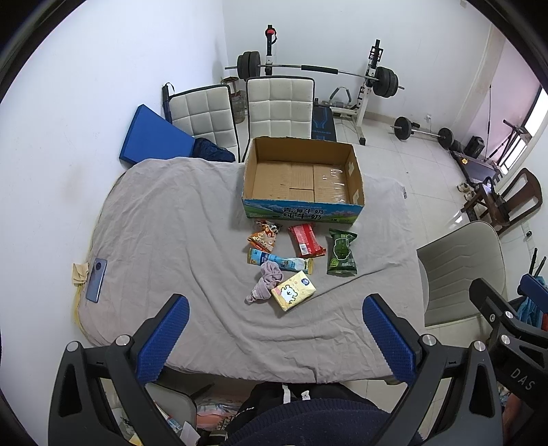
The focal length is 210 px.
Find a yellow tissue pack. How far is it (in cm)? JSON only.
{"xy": [293, 291], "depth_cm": 47.8}
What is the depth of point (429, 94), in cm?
154.0
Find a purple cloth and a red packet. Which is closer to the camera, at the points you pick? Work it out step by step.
Purple cloth: pixel (266, 280), depth ≈ 49.8 cm
Red packet: pixel (306, 240), depth ≈ 56.3 cm
Comparison: 49.8 < 56.3
Answer: purple cloth
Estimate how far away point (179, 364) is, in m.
0.414
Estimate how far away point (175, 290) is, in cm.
51.0
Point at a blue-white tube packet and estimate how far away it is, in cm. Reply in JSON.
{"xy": [279, 261], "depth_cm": 53.7}
